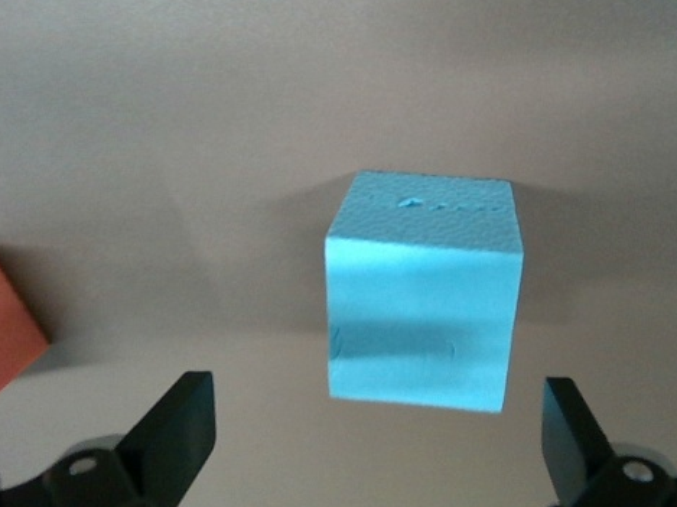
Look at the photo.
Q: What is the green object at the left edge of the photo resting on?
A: The object at the left edge is orange-red, not green, and it rests on a plain greyish surface.
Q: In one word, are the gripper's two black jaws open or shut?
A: Open
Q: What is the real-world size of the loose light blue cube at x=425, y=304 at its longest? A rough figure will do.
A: 8cm
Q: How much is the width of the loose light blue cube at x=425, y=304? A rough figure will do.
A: 6cm
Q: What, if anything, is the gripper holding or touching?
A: The gripper isn't holding or touching anything.
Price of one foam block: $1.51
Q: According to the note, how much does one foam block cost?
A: One foam block costs $1.51.
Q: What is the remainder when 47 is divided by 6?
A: 5
